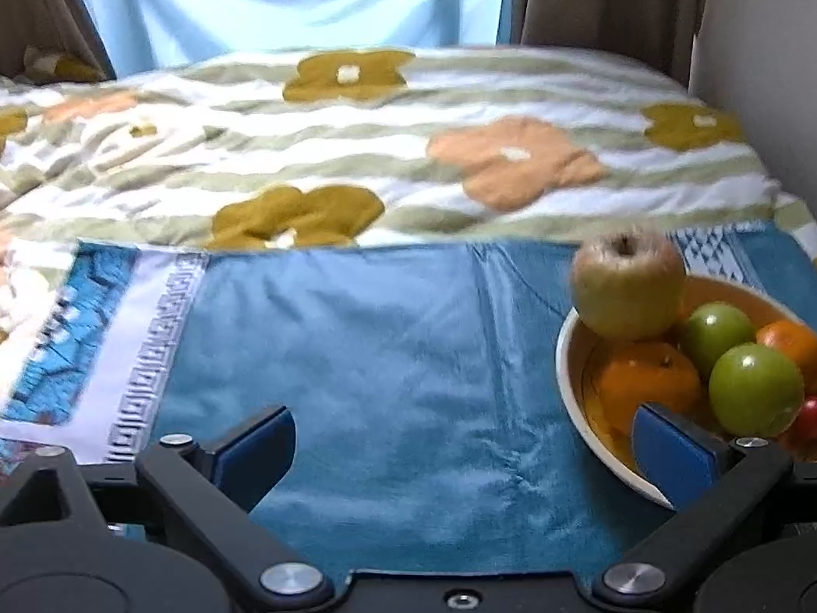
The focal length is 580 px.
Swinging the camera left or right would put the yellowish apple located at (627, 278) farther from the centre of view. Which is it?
left
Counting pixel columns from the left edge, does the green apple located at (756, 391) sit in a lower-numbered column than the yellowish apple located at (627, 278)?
no
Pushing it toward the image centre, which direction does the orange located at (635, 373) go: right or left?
left
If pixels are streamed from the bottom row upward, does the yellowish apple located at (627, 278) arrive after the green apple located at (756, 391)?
yes
